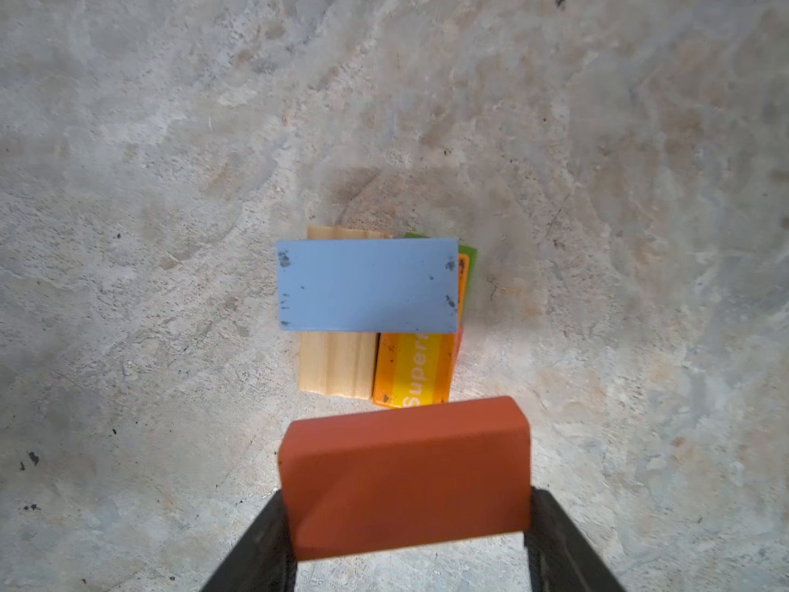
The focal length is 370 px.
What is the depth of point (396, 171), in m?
0.159
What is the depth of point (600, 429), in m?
0.163
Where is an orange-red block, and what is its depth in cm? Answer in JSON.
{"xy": [405, 477], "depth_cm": 8.6}
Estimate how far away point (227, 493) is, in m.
0.183
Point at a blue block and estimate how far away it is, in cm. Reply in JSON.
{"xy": [368, 284], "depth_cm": 12.0}
